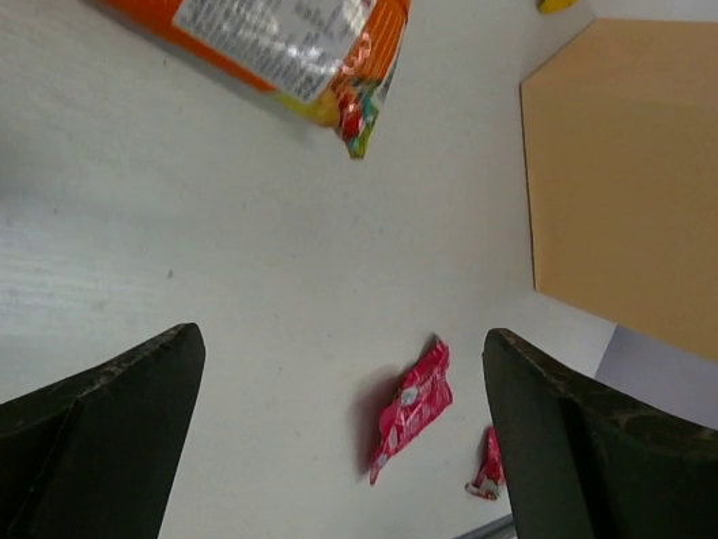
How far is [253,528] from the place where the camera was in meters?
0.34

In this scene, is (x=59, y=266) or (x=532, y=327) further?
(x=532, y=327)

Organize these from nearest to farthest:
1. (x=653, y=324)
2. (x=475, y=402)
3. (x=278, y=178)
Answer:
(x=278, y=178) → (x=653, y=324) → (x=475, y=402)

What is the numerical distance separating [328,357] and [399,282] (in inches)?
2.70

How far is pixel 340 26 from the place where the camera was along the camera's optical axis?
201mm

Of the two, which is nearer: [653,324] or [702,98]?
[702,98]

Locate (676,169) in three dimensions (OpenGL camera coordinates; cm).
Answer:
(19.3, 6.1, -32.2)

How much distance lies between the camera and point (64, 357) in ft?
0.70

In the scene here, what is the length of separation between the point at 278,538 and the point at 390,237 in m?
0.22

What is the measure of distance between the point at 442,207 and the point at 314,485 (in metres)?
0.21

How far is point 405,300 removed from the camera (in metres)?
0.36

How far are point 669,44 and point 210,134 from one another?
1.036 ft

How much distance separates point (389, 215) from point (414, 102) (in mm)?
66

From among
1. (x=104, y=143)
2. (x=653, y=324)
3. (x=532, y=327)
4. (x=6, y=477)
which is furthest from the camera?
(x=532, y=327)

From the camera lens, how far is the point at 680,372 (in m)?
0.71

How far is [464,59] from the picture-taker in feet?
1.06

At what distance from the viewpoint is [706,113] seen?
0.30m

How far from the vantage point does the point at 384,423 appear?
36.3 centimetres

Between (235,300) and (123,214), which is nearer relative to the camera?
(123,214)

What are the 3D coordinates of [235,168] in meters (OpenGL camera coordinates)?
(-0.055, 0.045, -0.240)

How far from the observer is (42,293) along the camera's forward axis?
0.658ft

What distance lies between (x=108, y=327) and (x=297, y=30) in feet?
0.46

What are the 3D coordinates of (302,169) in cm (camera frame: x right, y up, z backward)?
(-2.8, 4.9, -26.6)
